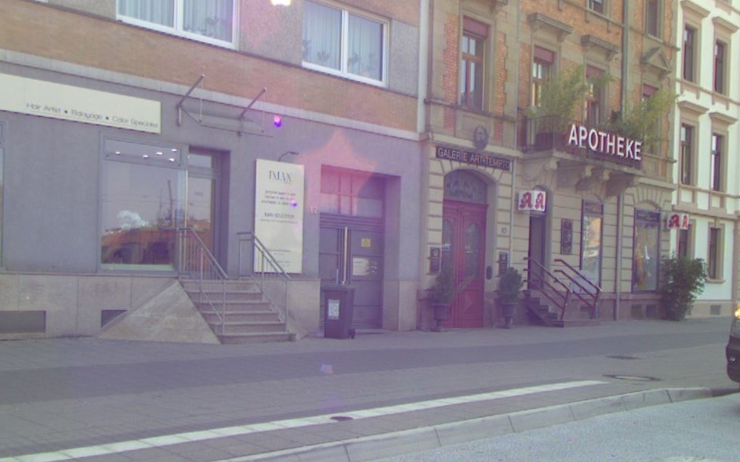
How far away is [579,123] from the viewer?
71.7 ft

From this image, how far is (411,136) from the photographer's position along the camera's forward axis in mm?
18888

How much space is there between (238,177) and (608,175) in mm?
12412

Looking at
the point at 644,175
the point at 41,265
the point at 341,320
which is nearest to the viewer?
the point at 41,265

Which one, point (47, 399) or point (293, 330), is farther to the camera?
point (293, 330)

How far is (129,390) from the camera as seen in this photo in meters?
7.87

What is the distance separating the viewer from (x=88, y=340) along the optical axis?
482 inches

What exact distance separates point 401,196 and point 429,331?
320 centimetres

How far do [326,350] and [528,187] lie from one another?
10801mm

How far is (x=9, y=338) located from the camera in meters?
11.9

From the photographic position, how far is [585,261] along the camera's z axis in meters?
25.0

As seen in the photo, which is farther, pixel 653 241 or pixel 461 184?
pixel 653 241

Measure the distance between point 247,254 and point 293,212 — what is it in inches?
57.9

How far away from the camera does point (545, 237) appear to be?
75.6 feet

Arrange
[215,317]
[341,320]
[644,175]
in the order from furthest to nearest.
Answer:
[644,175] → [341,320] → [215,317]

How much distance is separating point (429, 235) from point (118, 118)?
27.0 ft

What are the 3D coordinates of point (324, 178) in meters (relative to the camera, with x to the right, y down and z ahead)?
(-1.06, -1.14, 17.73)

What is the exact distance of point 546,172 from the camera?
2270 cm

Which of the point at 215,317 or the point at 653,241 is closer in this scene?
the point at 215,317

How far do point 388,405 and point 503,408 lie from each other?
3.41ft

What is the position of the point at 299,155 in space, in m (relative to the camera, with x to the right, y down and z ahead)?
(-1.52, -1.53, 16.45)

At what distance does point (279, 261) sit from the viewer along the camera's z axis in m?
14.3

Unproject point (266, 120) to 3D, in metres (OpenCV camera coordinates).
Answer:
(-2.11, -2.16, 15.93)
